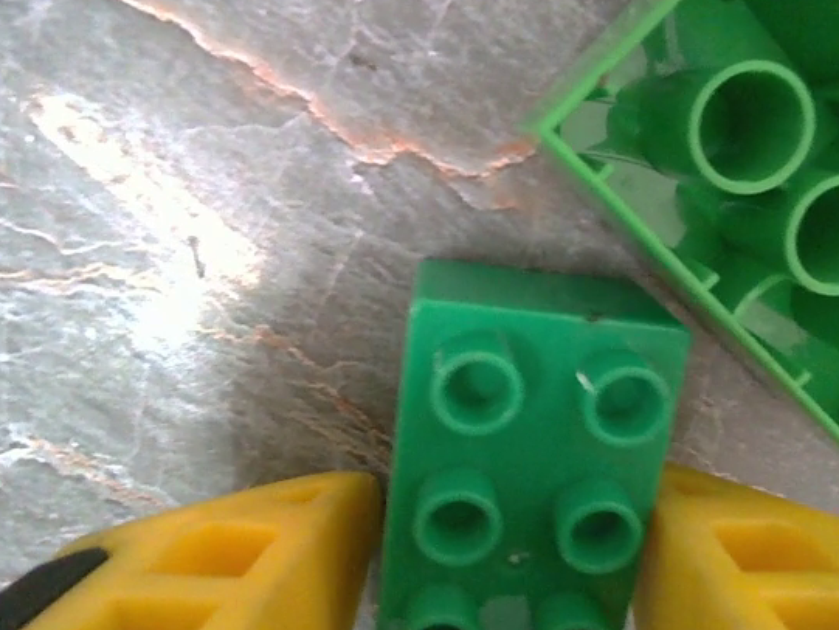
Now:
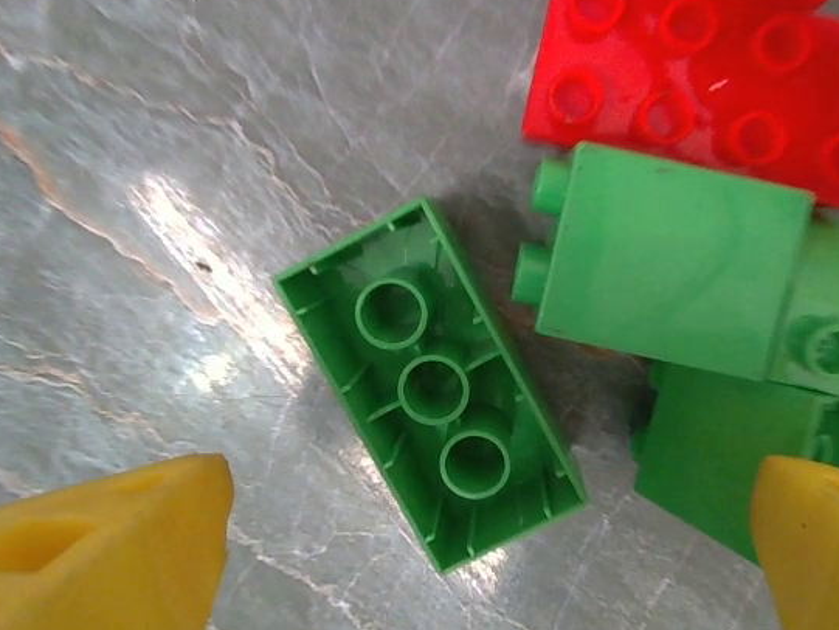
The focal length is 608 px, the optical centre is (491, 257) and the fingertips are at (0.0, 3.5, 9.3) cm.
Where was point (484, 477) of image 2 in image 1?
out of view
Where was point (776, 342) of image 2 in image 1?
out of view
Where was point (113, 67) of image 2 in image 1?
out of view
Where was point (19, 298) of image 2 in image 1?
[28, 151]
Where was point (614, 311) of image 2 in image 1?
out of view
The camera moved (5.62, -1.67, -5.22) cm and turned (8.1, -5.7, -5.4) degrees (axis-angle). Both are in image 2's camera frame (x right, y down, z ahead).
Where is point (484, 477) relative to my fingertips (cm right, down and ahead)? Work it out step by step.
Same point in image 1: out of view, so can't triangulate
Depth ≈ 11.7 cm
Right of the camera = (x - centre x) × depth / focal length = (484 - 491) × 11.7 / 608 = -0.1 cm
Down from the camera = (y - centre y) × depth / focal length = (477 - 257) × 11.7 / 608 = 4.2 cm
From the fingertips = (right, down, depth) - fingertips = (-0.1, 4.2, 11.7) - (0.0, 3.5, 9.3) = (-0.1, 0.7, 2.4) cm
Between the fingers? no
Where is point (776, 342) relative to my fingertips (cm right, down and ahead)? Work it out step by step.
Same point in image 1: out of view, so can't triangulate
Depth ≈ 9.8 cm
Right of the camera = (x - centre x) × depth / focal length = (776 - 491) × 9.8 / 608 = 4.6 cm
Down from the camera = (y - centre y) × depth / focal length = (342 - 257) × 9.8 / 608 = 1.4 cm
From the fingertips = (right, down, depth) - fingertips = (4.6, 1.4, 9.8) - (0.0, 3.5, 9.3) = (4.6, -2.1, 0.5) cm
Between the fingers? maybe
